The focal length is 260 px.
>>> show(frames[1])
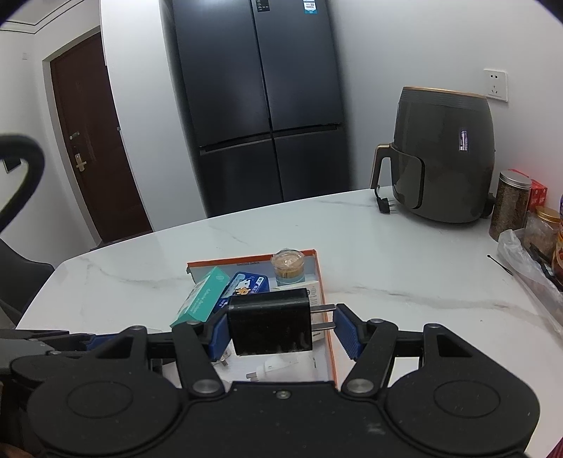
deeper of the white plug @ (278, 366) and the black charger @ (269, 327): The white plug
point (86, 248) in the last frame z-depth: 202 centimetres
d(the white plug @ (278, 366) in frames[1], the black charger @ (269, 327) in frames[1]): 16 centimetres
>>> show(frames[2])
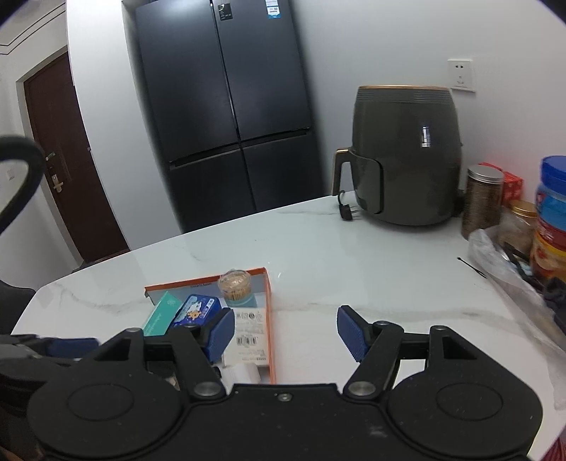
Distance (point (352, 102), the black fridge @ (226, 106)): 62 centimetres
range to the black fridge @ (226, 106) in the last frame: 116 centimetres
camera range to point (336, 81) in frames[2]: 97 centimetres
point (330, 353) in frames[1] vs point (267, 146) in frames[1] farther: Point (267, 146) in frames[1]
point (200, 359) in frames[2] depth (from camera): 7 centimetres
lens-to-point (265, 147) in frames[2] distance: 130 centimetres
